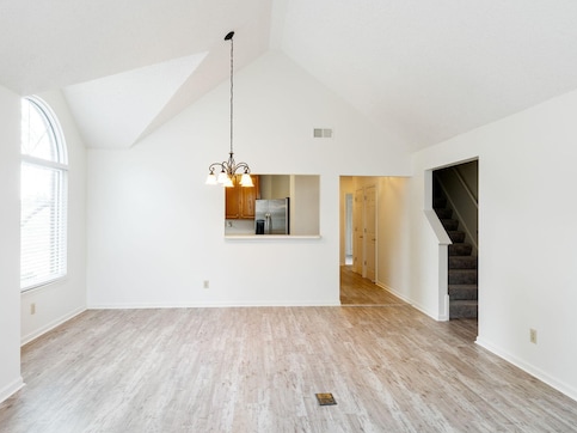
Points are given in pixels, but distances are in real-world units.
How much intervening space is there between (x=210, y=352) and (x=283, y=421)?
4.67 ft

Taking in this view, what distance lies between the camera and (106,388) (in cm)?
283

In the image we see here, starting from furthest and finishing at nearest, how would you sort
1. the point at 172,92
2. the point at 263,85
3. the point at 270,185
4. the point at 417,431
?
1. the point at 270,185
2. the point at 263,85
3. the point at 172,92
4. the point at 417,431

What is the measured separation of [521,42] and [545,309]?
2144mm

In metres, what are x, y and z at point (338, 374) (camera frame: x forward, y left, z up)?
(3.15, -0.43, -1.36)

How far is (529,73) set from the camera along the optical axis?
2.94 m

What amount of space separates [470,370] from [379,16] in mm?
3307

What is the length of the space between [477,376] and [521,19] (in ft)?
9.17

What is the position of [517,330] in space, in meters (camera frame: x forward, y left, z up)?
(3.46, -2.12, -1.06)

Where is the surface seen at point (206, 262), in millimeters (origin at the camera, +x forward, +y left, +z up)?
(5394, 1238, -686)

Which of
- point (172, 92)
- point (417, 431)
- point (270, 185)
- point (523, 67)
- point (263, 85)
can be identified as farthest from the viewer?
point (270, 185)

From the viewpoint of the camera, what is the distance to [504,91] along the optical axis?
10.8ft

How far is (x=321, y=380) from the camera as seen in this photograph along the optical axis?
119 inches

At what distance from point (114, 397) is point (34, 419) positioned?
499 mm

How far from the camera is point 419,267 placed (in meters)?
5.44

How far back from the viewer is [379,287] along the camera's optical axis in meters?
7.02

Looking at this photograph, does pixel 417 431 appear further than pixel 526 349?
No

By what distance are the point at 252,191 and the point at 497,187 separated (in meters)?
5.27

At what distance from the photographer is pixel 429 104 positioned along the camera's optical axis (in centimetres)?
422

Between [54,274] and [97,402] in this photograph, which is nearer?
[97,402]

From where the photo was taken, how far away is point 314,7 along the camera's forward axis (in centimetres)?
387

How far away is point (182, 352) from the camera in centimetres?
362

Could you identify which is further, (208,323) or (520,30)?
(208,323)
